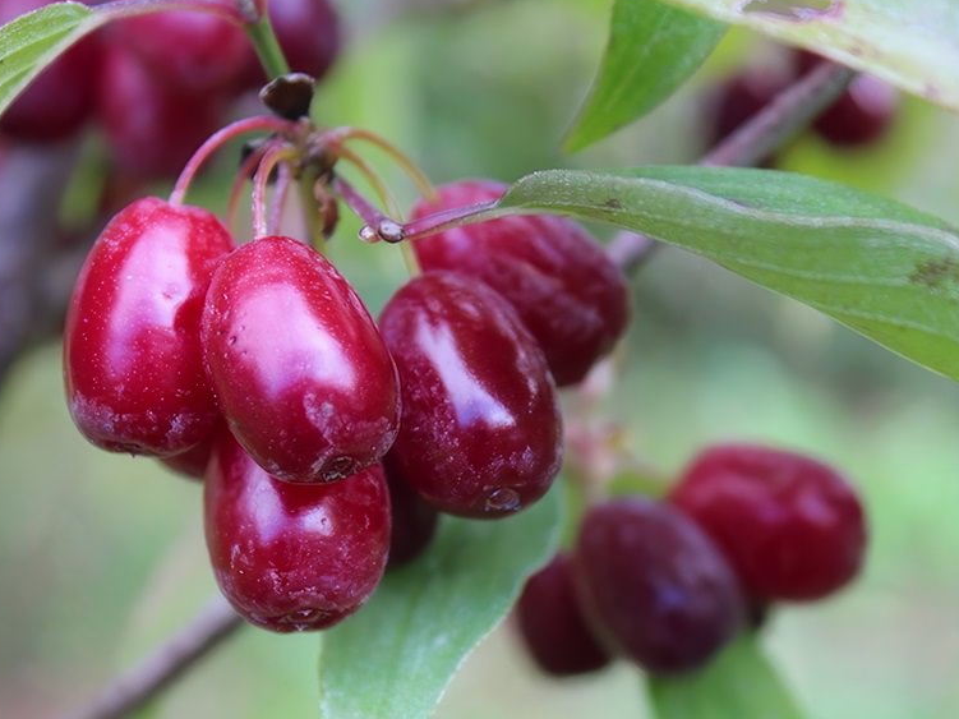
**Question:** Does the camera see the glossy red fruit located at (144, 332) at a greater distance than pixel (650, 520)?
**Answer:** nope

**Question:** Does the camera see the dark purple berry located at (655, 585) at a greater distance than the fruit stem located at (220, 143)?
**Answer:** yep

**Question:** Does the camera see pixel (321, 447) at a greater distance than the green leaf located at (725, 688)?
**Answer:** nope

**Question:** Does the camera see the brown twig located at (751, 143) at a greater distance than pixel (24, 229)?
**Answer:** nope

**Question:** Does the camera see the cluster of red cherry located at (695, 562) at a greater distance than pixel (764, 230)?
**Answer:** yep

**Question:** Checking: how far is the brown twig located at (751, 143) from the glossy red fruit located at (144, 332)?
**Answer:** about 6.2cm

